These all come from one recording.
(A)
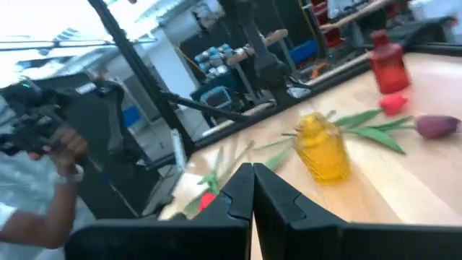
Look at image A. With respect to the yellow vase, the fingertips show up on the left side of the frame.
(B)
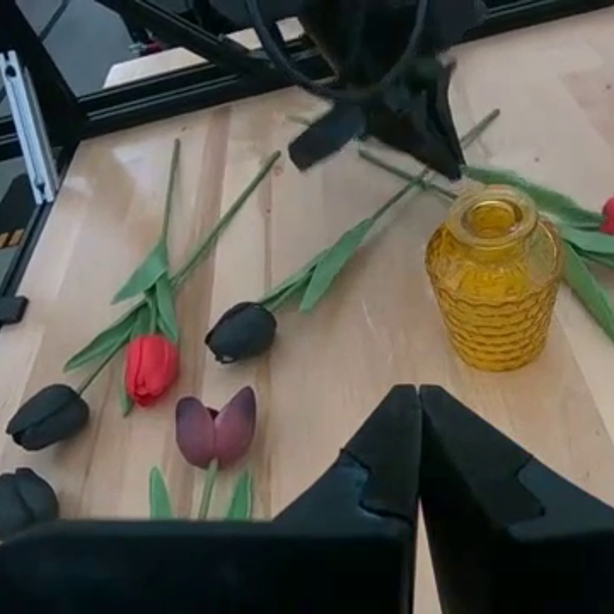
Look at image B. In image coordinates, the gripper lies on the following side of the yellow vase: left.
